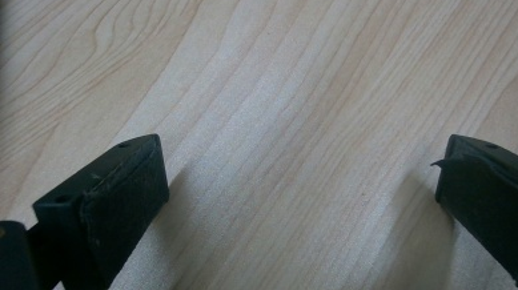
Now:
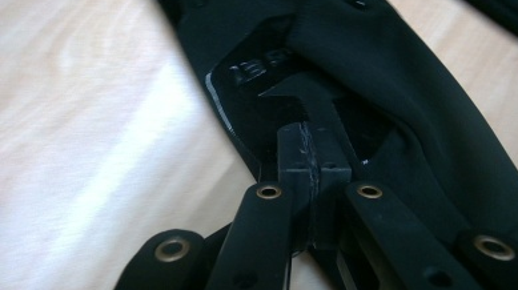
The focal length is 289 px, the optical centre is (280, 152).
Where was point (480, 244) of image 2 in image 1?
on the gripper
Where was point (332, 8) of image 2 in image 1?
out of view
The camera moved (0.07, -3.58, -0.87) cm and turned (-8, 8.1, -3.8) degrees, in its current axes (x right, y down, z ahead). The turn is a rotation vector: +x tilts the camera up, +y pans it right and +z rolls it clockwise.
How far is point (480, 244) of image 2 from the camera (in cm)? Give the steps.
In image 1: it moves with the camera, so can't triangulate
Depth by eye ≈ 6.0 cm
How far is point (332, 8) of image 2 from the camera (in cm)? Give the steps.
In image 1: out of view, so can't triangulate
Depth by eye ≈ 13.9 cm
